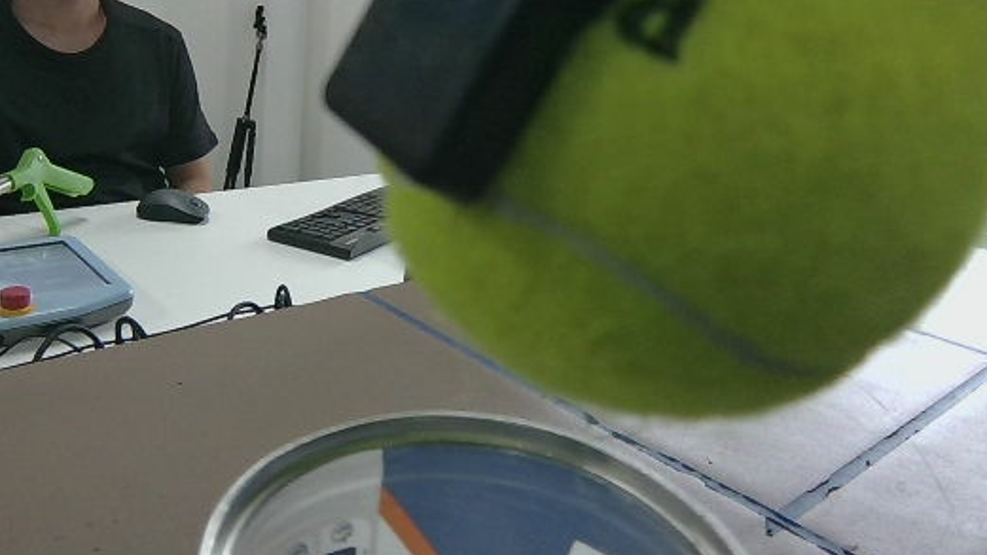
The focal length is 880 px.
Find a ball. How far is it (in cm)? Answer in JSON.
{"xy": [745, 182], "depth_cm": 9.9}
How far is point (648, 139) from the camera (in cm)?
10.0
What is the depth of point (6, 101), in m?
1.245
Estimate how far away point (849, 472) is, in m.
0.560
